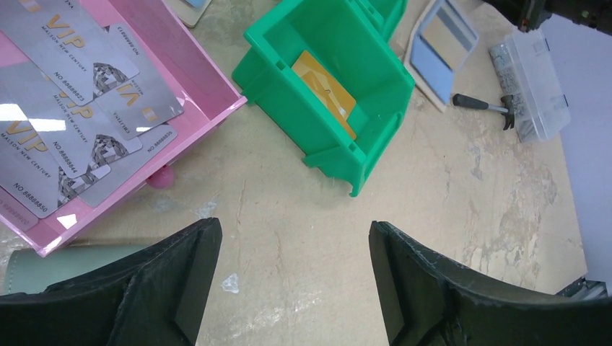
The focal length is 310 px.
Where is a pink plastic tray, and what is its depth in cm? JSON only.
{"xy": [200, 86], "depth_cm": 24.9}
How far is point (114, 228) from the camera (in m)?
0.236
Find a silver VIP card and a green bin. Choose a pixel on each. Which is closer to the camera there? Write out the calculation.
Silver VIP card: at (50, 27), depth: about 22.7 cm
Green bin: at (322, 27), depth: about 32.2 cm
Depths: 22.7 < 32.2
Closer: silver VIP card
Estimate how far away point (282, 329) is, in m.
0.295
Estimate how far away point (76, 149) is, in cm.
22.6
